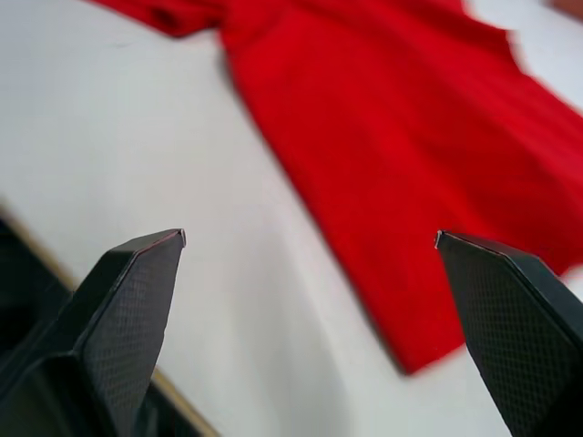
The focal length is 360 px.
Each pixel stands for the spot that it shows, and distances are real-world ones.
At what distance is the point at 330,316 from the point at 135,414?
0.296ft

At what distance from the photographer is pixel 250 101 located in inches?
8.59

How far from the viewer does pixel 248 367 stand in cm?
13.0

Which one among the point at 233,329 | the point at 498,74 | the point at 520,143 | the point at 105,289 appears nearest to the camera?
the point at 105,289

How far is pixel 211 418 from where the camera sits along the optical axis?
12.0 centimetres

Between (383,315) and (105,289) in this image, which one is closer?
(105,289)

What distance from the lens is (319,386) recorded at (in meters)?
0.13

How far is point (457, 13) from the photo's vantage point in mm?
339

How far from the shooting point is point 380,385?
13.2 cm

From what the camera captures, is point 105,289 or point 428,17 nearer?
point 105,289

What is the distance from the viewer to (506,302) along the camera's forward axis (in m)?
0.07

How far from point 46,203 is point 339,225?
13.2 centimetres

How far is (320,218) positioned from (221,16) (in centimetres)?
18.6

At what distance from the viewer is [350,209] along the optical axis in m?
0.18

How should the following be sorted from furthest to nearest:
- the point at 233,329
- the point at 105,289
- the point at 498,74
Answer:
the point at 498,74 → the point at 233,329 → the point at 105,289

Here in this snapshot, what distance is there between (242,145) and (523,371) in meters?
0.16

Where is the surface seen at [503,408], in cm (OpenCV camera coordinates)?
(4.3, 3.8, 7.0)

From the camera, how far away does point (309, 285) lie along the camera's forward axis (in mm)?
153

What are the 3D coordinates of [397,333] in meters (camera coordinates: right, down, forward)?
(0.044, 0.048, 0.146)

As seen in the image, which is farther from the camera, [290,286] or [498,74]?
[498,74]

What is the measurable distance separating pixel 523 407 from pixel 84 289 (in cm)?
8.2

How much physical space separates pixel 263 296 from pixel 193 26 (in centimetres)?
20.8

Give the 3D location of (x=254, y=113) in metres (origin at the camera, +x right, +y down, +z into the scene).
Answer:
(-0.021, -0.062, 0.213)
